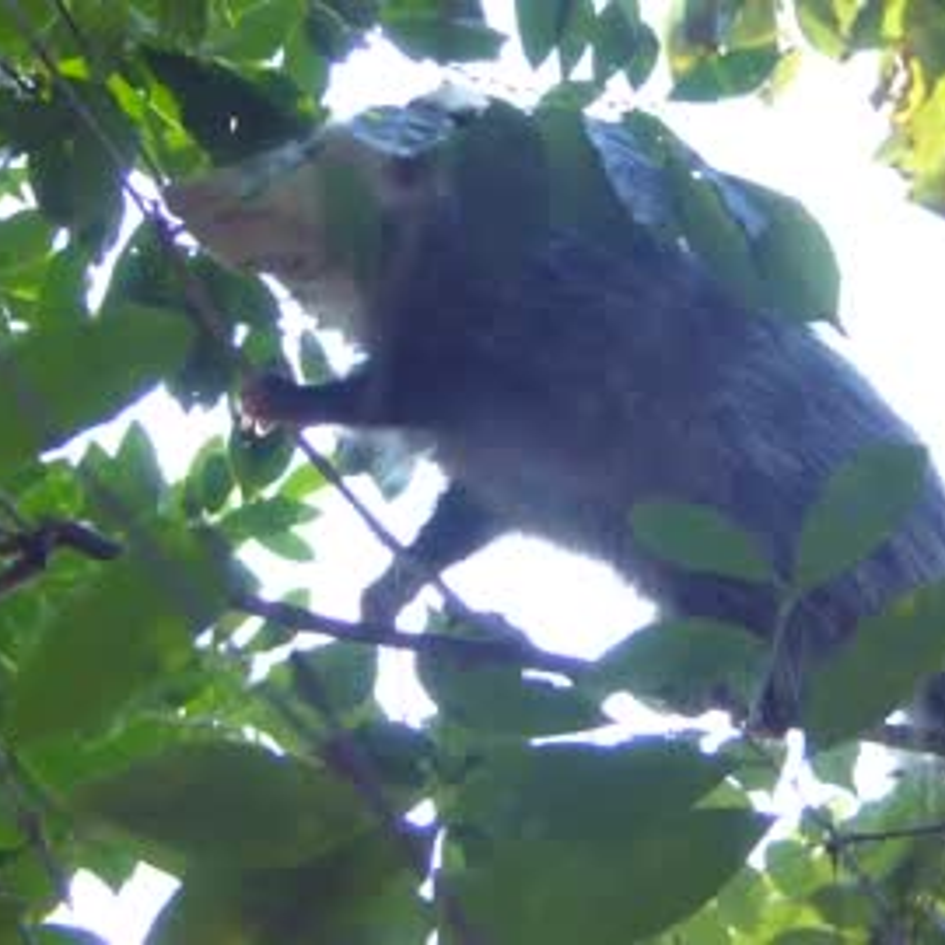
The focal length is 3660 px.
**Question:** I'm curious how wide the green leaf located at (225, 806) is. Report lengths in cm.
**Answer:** 3.7 cm

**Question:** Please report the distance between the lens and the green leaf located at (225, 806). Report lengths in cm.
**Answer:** 110.3 cm

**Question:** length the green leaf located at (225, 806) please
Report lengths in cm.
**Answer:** 9.0 cm

